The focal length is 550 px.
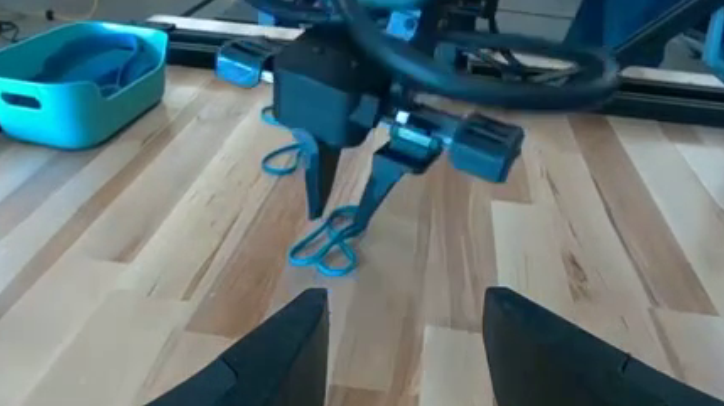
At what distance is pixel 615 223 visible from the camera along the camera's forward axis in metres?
0.399

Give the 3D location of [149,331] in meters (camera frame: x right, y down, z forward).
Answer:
(-0.111, 0.067, 0.283)

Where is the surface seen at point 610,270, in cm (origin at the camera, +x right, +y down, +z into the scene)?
(16.1, 4.4, 35.2)

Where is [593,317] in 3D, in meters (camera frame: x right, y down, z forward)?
(0.134, 0.067, 0.314)

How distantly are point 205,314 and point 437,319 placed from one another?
0.128 m

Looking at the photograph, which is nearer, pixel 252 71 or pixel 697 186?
pixel 252 71

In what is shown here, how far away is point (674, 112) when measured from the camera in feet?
1.857

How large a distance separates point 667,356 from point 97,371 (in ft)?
0.967

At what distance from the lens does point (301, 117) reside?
0.253 meters

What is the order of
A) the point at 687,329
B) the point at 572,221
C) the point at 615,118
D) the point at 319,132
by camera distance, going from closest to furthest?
1. the point at 319,132
2. the point at 687,329
3. the point at 572,221
4. the point at 615,118

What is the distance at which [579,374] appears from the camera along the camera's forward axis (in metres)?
0.069

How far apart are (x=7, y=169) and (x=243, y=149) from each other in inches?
6.90

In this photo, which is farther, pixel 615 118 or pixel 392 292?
pixel 615 118

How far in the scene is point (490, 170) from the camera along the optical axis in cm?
28.1

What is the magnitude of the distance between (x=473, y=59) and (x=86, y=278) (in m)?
0.445

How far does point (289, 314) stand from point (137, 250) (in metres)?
0.278

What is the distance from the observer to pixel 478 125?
28.9 centimetres

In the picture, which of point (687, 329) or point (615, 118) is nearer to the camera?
point (687, 329)

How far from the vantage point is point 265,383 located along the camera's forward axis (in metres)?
0.066

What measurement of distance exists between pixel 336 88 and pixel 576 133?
36.5 centimetres

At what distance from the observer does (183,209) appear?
379 millimetres

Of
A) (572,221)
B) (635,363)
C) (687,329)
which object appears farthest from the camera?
(572,221)

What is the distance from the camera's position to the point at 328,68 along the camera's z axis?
0.243 metres
